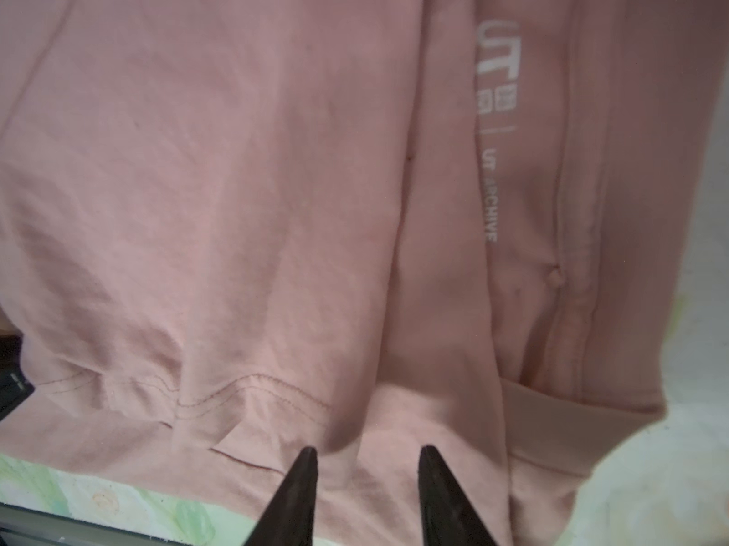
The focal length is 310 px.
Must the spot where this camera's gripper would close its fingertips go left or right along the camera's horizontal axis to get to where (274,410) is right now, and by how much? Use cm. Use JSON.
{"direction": "left", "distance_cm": 3.5}

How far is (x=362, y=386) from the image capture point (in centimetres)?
10.4

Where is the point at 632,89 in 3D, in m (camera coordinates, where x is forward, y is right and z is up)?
(0.075, 0.065, 0.042)

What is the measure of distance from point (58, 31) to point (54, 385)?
125 mm

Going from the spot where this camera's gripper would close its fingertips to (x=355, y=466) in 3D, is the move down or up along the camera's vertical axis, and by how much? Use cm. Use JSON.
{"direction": "down", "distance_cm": 2.3}

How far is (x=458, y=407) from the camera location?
99 millimetres

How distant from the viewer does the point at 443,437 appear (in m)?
0.103

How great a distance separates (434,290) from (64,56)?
13.7 cm

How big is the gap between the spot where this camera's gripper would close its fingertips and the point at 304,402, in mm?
32

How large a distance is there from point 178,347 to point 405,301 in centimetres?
9.6

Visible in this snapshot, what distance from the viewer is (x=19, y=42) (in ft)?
0.336

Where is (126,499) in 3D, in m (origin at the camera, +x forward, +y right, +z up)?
(0.203, -0.161, -0.144)

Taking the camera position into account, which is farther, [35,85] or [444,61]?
[35,85]

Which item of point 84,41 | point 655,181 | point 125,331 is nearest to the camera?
point 655,181

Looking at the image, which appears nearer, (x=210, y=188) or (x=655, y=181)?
(x=655, y=181)

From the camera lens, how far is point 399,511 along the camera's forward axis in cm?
12.6

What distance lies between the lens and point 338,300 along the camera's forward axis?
100 millimetres

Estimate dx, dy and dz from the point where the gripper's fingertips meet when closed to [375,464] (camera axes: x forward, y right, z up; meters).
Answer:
(0.032, 0.004, -0.020)

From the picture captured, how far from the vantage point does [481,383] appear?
3.81 inches

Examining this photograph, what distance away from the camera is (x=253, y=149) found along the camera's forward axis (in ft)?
0.300

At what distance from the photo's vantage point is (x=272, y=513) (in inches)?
2.55

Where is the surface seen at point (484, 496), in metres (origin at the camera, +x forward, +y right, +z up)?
(0.101, 0.041, -0.072)

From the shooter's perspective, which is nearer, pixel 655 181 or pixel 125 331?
pixel 655 181

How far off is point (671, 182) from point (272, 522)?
0.121 m

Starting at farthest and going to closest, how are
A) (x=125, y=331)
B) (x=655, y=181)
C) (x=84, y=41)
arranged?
1. (x=125, y=331)
2. (x=84, y=41)
3. (x=655, y=181)

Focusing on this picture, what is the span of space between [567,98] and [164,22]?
113 millimetres

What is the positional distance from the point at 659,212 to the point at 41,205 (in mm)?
200
